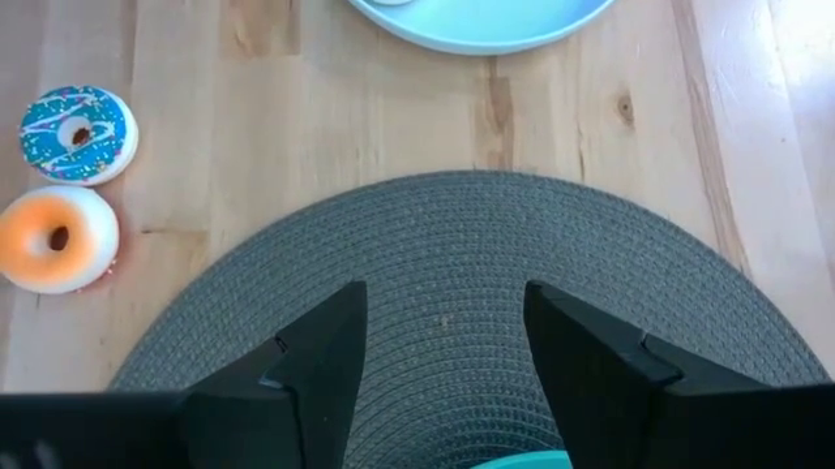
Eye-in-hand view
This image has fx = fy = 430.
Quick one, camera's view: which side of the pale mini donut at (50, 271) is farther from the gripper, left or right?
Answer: left
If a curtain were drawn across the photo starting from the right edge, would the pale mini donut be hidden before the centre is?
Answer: no
